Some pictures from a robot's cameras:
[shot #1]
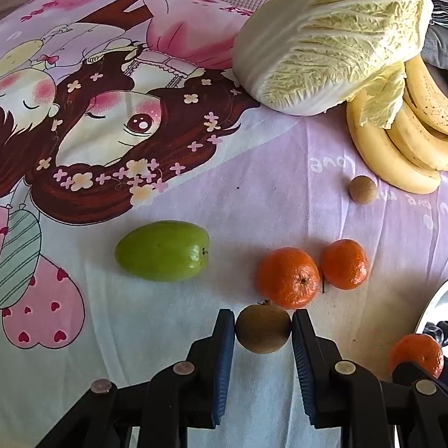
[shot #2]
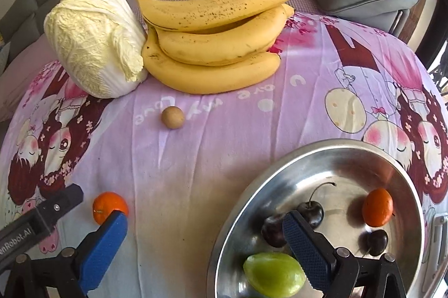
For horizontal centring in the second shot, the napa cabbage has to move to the right.
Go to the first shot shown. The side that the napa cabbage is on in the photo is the right.
